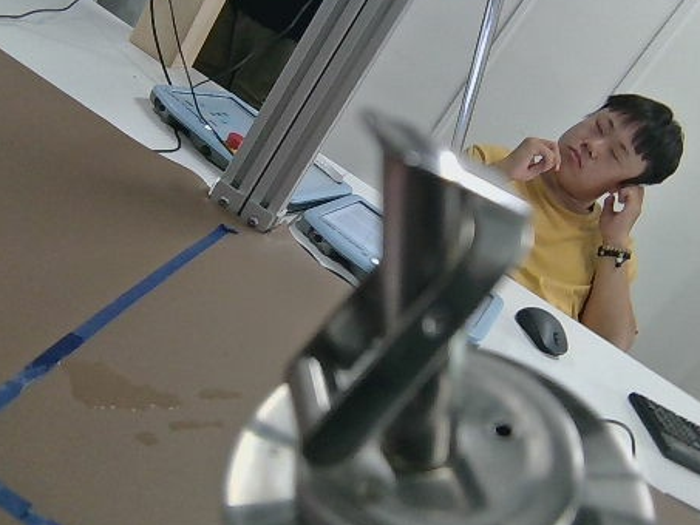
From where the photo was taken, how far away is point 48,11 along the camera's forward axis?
117.4 cm

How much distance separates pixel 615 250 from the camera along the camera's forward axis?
1525 mm

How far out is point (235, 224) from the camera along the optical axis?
2.102 ft

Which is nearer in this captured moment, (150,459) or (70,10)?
(150,459)

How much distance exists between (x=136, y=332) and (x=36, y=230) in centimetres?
10.5

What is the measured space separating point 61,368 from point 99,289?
3.29 inches

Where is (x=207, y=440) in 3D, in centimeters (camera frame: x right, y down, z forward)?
(-8.0, 10.0, 40.8)

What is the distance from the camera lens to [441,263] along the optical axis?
0.543 feet

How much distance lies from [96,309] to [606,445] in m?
0.332

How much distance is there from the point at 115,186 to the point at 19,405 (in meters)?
0.270

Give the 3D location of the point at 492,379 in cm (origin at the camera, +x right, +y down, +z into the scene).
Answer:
(4.3, 3.5, 21.8)

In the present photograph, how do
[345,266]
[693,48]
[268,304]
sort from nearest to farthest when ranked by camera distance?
[268,304] < [345,266] < [693,48]

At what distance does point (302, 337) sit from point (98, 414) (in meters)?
0.200

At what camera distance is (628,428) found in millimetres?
1060

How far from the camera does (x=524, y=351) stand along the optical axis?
1083 millimetres

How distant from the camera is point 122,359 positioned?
423mm

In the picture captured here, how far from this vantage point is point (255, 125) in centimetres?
62.2

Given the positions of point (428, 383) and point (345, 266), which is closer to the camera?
point (428, 383)

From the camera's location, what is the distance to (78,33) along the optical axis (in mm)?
1166

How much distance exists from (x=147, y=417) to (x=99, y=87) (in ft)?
2.485

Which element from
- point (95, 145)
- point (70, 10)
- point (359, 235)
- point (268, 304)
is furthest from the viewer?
point (70, 10)

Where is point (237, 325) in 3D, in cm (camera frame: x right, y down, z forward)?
(-8.2, 4.5, 52.0)
